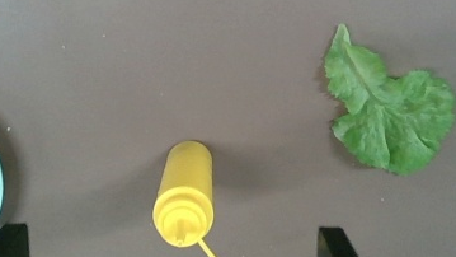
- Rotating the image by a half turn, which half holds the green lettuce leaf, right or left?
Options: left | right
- left
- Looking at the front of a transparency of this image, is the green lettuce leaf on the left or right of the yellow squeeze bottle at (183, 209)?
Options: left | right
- right
